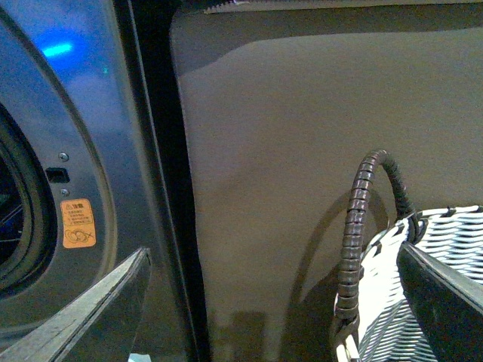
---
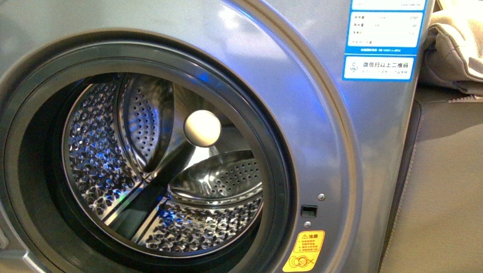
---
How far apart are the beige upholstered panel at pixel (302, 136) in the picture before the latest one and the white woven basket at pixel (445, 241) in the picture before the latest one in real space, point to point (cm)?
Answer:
19.6
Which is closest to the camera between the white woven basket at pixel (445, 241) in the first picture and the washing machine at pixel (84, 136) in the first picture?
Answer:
washing machine
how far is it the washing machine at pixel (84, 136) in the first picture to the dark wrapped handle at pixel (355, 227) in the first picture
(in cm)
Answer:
23.1
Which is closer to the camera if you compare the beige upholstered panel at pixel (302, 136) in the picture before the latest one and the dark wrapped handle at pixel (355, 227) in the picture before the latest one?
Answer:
dark wrapped handle
